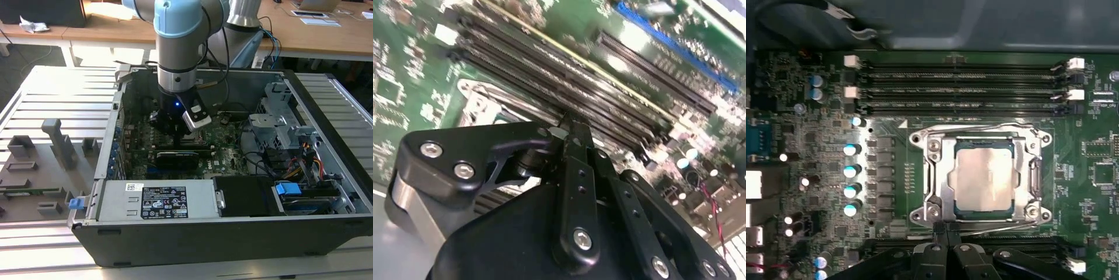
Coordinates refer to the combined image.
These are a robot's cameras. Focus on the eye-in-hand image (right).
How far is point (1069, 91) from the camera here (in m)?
0.152

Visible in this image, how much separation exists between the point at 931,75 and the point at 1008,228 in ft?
0.406

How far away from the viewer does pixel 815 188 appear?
16.4 cm

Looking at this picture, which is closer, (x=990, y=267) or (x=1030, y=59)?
(x=990, y=267)

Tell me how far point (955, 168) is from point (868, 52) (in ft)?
0.336

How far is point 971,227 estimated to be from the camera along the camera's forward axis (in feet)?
0.546

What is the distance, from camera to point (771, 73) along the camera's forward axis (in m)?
0.162

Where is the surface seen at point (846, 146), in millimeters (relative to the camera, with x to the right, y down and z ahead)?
(-57, 2, 156)

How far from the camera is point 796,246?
157 mm

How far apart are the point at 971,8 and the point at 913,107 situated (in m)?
0.071

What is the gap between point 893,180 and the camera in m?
0.166

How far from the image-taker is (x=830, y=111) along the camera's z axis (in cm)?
16.4

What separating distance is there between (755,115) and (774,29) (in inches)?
2.49

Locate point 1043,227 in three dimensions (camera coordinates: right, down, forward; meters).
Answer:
(0.083, 0.063, 0.170)

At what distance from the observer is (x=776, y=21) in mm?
124

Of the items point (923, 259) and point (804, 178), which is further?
point (804, 178)

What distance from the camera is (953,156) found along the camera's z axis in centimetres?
16.1

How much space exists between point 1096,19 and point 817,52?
0.579ft

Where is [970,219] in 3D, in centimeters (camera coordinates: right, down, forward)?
(2.8, 5.5, 16.4)

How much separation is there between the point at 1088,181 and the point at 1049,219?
0.135 ft

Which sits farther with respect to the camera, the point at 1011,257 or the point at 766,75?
the point at 766,75
